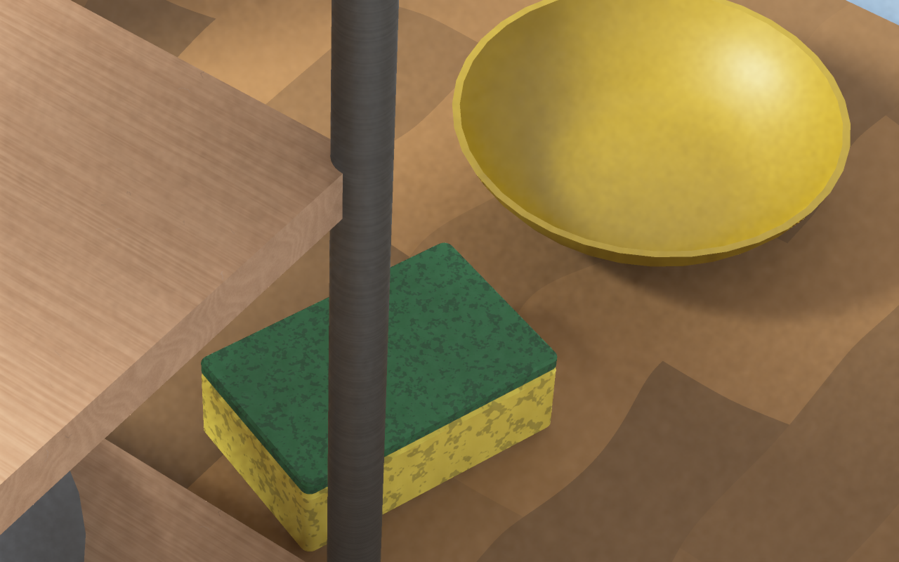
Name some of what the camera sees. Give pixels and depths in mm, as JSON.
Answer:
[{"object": "bowl", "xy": [651, 126], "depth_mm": 1066}]

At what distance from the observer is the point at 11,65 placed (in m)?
0.76

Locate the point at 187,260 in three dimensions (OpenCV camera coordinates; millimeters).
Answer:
(-70, -6, 706)

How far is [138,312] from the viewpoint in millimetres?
692

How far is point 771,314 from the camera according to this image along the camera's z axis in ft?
3.29

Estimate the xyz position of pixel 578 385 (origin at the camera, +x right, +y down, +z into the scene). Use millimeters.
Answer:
(48, 39, 974)

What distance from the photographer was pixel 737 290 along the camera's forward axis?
1010mm

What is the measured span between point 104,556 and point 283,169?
0.21m

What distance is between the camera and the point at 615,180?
1044mm

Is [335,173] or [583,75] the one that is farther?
[583,75]

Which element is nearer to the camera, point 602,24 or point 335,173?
point 335,173

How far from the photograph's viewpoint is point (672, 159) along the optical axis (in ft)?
3.45

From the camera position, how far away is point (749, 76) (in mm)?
1068

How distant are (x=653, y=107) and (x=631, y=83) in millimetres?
14

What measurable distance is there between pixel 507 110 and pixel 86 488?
0.25 metres

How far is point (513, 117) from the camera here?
1.05 meters

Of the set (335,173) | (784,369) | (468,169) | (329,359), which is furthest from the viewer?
(468,169)

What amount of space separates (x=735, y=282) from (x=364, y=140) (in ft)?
1.07
